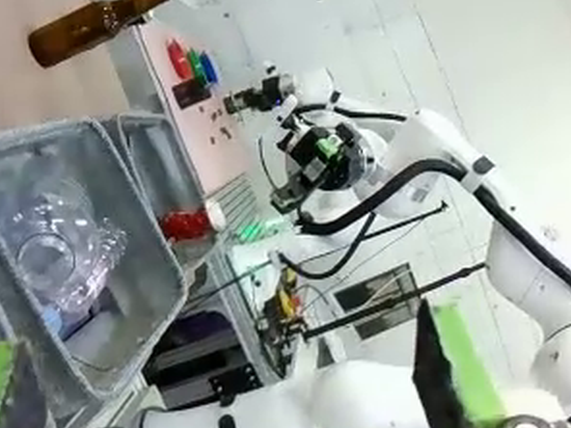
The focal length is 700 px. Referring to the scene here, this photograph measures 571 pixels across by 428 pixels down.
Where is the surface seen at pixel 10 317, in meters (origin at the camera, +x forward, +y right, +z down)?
(0.459, -0.190, 0.075)

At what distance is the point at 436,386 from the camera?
0.441ft

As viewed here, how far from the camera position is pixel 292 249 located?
224.8 centimetres

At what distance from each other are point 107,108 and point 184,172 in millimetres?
158

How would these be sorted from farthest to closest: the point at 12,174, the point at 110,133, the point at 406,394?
the point at 406,394 > the point at 110,133 > the point at 12,174

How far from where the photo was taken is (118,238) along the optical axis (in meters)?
0.727

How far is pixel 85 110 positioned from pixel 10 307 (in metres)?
0.564

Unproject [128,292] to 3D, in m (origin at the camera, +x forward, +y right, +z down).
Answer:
(0.746, -0.170, 0.087)

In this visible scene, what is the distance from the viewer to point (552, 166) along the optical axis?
3.239 m

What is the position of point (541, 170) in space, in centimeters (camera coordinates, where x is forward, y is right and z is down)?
(325.2, 124.8, -19.2)

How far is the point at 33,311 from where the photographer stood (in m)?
0.459

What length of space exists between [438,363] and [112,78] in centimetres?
109.7

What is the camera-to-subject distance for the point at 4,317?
1.438 ft

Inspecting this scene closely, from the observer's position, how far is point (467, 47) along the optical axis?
3.203 metres

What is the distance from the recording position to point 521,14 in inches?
123.22

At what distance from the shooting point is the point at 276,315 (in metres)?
2.282

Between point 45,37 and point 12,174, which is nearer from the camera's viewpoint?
point 12,174

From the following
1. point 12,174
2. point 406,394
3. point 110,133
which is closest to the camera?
point 12,174

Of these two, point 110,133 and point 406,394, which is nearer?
point 110,133

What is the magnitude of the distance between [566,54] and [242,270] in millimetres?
2030

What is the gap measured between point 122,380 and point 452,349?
0.432 m

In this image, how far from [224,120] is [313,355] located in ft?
3.174
